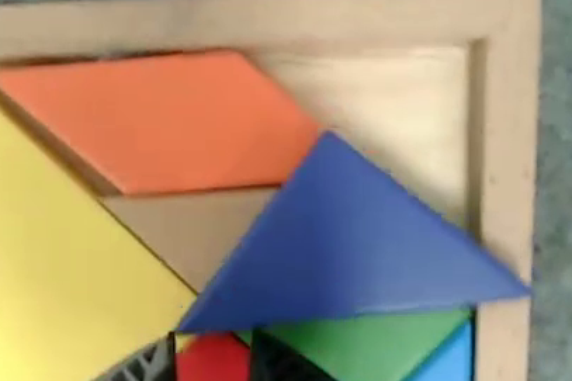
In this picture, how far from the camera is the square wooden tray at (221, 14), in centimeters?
12.0 cm.

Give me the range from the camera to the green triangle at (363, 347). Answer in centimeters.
I'd estimate 12.6 cm.

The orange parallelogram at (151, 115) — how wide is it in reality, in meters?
The orange parallelogram at (151, 115): about 0.026 m.

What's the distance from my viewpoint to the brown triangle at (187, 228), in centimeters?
The brown triangle at (187, 228) sits about 12.4 cm away.

